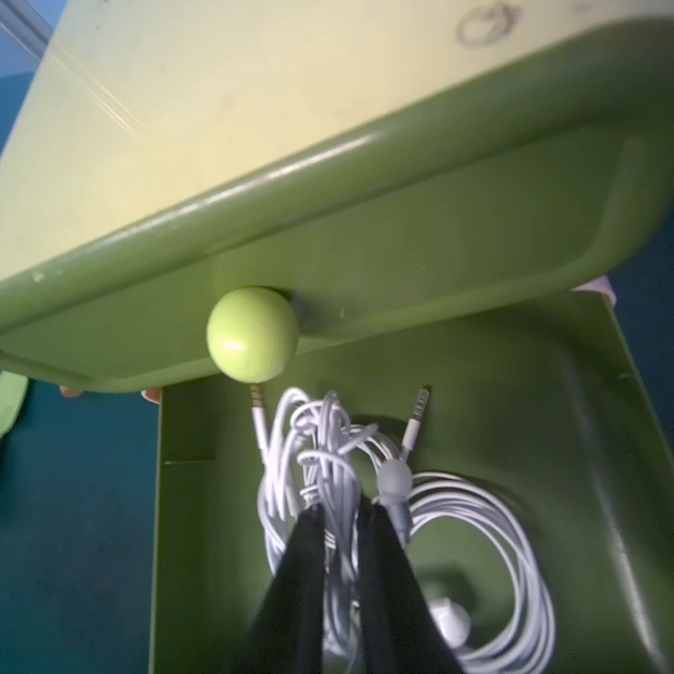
The open drawer seen at (578, 409) right of the gripper? Yes or no? Yes.
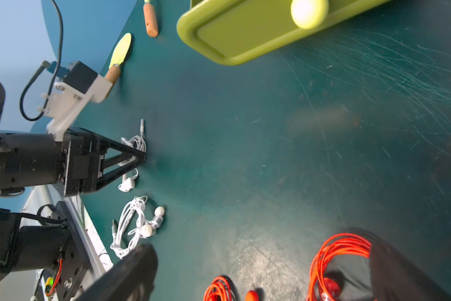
The red coil seen at (316, 277) right of the gripper? Yes or no? Yes.
